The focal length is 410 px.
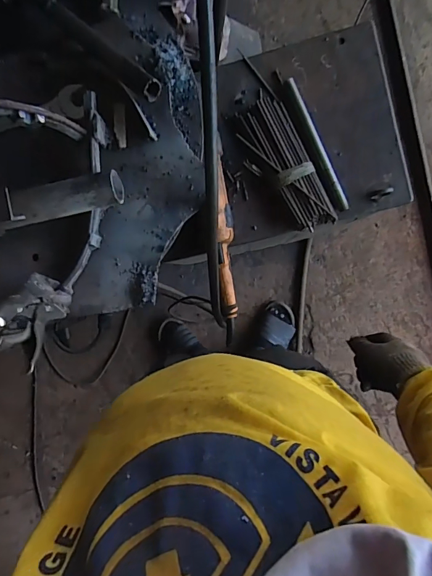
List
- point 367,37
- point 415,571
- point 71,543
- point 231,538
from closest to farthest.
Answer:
point 415,571, point 231,538, point 71,543, point 367,37

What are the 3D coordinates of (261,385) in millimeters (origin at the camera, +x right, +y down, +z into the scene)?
(35, 75, 310)

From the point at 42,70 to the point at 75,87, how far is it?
0.04 meters

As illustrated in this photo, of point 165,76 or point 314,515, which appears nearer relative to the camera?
point 314,515

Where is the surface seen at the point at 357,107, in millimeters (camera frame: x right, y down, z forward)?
(245, -314, 705)

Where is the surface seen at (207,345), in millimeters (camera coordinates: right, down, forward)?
(-27, 185, 1300)

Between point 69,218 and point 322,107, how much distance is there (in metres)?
0.51

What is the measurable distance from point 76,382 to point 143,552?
1165 mm

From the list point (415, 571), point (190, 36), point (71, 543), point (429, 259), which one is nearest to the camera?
point (415, 571)

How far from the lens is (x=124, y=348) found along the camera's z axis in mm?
1269

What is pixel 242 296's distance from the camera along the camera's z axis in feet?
4.00

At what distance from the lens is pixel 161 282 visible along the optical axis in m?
1.23

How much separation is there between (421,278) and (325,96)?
2.348 ft

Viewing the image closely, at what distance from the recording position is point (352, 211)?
2.348 feet

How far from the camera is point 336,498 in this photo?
0.21 metres

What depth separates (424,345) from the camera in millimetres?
1234

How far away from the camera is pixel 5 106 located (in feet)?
1.09

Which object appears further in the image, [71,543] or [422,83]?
[422,83]

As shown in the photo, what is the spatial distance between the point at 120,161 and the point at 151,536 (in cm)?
33.8

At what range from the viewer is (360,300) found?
1.23 meters

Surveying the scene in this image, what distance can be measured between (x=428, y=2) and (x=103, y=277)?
1342mm

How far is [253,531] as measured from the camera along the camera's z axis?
21.1cm

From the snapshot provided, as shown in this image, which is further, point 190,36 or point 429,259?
point 429,259
